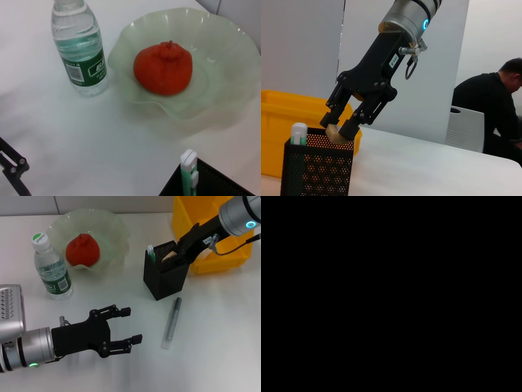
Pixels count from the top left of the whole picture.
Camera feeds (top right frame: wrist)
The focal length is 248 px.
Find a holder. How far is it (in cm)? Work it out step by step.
Position in the image: (318, 167)
Edge pixels: (282, 160), (351, 166)
Apparent size = √((351 - 282)² + (166 - 160)²) = 69 px
Actual size ≈ 6.9 cm
Depth = focal length · actual size / apparent size = 248 · 6.9 / 69 = 24.8 cm
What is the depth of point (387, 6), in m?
0.82
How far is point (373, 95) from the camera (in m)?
0.30
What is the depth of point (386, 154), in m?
0.58
